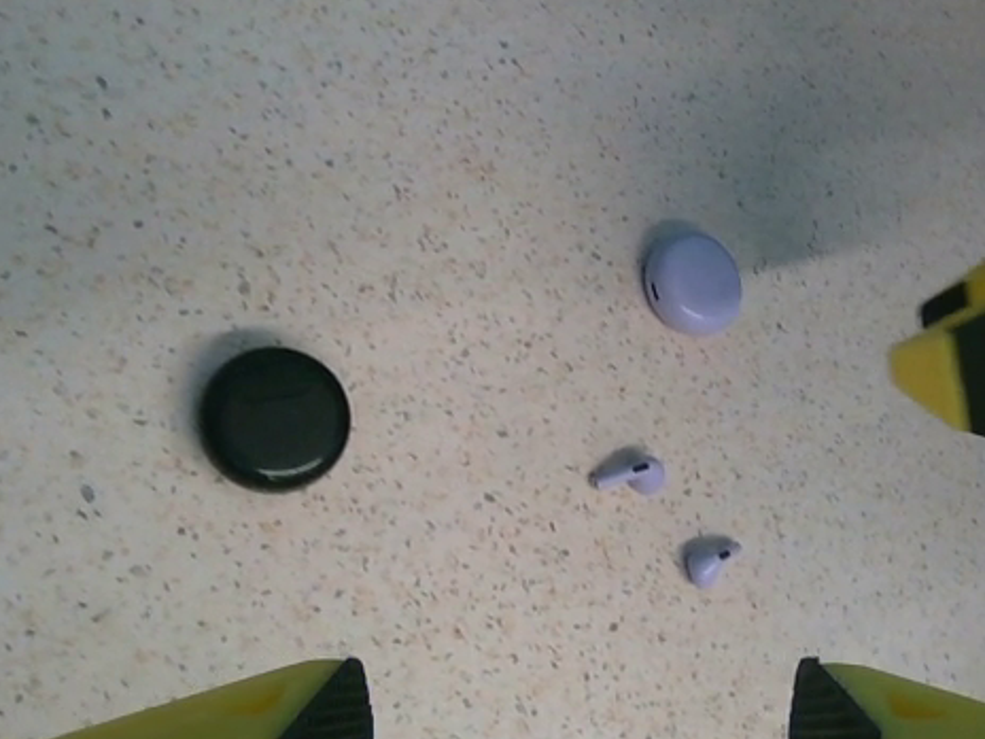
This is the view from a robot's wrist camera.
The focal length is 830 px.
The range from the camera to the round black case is twenty-seven centimetres.
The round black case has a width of five centimetres.
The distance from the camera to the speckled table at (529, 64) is thirty-eight centimetres.
